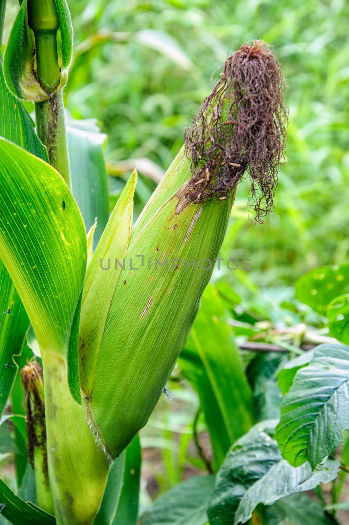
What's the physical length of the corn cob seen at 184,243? It's about 0.262 meters long.
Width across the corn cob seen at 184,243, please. Around 0.053 meters, I'd say.
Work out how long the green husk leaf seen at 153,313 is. I'd put the green husk leaf seen at 153,313 at 0.169 meters.
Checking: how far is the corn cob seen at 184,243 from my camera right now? 0.366 meters.
